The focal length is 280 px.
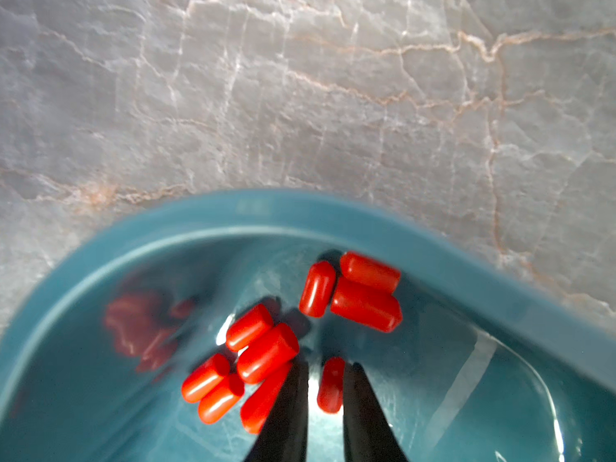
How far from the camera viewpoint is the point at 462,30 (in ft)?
0.285

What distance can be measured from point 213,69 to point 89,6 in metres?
0.050

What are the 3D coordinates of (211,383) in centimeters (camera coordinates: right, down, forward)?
(-3.5, 5.2, 10.4)

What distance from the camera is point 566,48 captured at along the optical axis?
0.275ft

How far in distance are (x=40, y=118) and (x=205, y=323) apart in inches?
3.76

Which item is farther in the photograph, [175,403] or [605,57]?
[175,403]

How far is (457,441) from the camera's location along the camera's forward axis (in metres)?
0.103

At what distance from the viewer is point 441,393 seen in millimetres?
101

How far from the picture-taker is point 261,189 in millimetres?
102

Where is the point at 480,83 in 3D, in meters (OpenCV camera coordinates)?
(0.057, -0.046, 0.088)

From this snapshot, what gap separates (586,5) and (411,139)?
65 millimetres

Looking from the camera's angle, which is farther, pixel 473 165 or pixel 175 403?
pixel 175 403

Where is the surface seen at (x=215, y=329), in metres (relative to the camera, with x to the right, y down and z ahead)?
(-0.034, 0.034, 0.107)

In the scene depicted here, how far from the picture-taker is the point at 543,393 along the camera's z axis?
0.095 m

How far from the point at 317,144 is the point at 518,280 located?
0.084 meters

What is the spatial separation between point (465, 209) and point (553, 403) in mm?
71

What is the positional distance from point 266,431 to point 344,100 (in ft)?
0.308

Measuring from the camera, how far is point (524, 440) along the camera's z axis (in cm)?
9.8

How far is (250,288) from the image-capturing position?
0.104 m

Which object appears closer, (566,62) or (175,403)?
(566,62)

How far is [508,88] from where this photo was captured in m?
0.087
